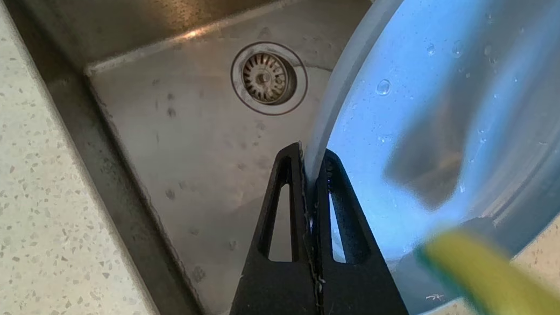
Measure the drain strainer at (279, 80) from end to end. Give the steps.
True span ~ 11.8 cm
Endpoints: (232, 69), (306, 87)
Span in the image = sqrt((306 - 232)**2 + (87 - 69)**2) = 76 px
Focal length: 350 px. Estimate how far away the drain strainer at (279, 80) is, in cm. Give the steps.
Distance from the camera = focal length * true span / span in the image = 350 * 11.8 / 76 = 54.3 cm
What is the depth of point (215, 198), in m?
0.48
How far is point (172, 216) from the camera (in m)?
0.46
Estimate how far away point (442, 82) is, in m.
0.16
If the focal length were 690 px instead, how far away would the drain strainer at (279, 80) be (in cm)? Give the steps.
Distance from the camera = focal length * true span / span in the image = 690 * 11.8 / 76 = 107.1 cm
